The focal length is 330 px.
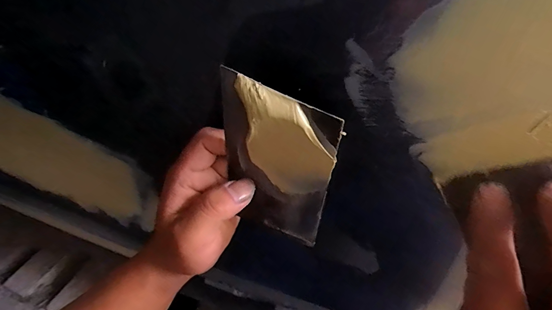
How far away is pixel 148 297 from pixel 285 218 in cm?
12.2

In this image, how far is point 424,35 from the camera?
0.16 metres

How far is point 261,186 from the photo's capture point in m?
0.23

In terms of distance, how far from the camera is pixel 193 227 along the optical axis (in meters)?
0.21

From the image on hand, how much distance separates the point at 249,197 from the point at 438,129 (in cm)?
12.7

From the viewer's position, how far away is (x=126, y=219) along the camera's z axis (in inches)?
15.20

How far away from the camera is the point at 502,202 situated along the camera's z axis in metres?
0.16

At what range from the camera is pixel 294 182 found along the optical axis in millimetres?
216

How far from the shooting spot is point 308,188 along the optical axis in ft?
0.70

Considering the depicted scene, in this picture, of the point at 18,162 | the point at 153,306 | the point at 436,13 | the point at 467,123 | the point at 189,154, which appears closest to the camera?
the point at 436,13

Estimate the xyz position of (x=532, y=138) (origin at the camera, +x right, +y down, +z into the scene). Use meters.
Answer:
(0.131, -0.008, 0.167)

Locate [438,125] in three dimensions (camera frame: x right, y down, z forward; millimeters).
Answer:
(91, -17, 182)

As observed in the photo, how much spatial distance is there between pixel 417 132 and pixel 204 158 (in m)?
0.14

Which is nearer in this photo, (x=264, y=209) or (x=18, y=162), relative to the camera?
(x=264, y=209)

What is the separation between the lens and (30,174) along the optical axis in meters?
0.50

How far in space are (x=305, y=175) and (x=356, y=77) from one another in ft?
0.22

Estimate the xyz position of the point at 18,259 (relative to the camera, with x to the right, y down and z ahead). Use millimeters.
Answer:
(-819, 333, 1037)

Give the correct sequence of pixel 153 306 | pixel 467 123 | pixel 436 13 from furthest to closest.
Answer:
pixel 153 306 > pixel 467 123 > pixel 436 13

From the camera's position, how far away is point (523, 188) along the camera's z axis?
0.540 feet

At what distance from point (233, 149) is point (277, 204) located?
53mm

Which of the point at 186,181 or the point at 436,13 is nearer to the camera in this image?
the point at 436,13

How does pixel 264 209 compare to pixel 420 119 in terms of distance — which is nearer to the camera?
pixel 420 119

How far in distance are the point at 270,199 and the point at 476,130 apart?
0.458 feet
